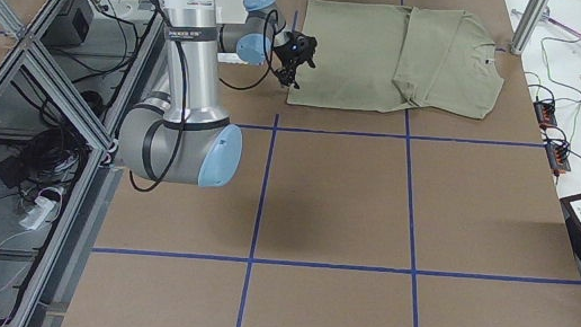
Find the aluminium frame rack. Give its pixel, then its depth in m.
(50, 195), 1.864 m
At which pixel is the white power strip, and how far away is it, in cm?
(33, 219), 183.8 cm
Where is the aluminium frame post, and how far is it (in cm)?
(517, 40), 138.3 cm
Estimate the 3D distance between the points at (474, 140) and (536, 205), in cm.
24.5
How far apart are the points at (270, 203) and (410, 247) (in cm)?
38.0
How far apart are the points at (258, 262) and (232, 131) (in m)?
0.414
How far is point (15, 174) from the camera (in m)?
1.965
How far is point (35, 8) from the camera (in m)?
1.615
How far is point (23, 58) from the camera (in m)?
1.533
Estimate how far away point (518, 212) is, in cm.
109.7
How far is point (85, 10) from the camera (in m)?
2.530
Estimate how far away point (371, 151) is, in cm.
120.5
